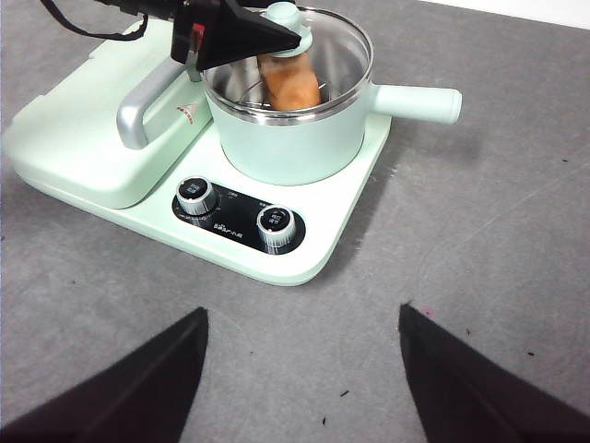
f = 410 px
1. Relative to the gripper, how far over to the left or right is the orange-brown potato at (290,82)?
Left by 0.4 in
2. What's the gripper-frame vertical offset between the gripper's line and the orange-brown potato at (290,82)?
Up by 2.0 in
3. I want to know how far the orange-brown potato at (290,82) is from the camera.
14.9 in
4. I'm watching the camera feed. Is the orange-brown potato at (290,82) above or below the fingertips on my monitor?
Above
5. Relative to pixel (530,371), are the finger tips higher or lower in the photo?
Higher
